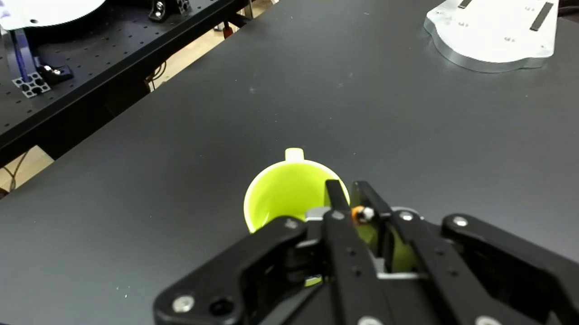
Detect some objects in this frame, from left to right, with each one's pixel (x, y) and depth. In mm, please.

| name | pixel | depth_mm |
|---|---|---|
| black perforated board | [125, 41] | 512 |
| silver metal plate | [481, 35] | 505 |

